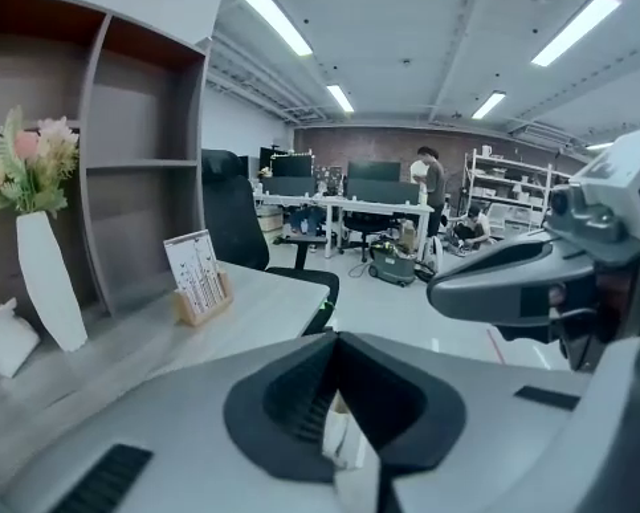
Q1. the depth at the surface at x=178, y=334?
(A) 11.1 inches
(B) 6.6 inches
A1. A

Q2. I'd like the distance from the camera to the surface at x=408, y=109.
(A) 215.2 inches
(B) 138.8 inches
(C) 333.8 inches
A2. B

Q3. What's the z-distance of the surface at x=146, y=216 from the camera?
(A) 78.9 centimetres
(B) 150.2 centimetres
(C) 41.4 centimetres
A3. C

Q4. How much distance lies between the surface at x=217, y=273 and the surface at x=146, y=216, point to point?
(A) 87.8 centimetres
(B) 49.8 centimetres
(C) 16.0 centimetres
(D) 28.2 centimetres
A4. D

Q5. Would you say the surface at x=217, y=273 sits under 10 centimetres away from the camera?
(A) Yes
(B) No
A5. B

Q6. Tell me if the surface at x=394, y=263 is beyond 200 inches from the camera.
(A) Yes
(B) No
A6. B

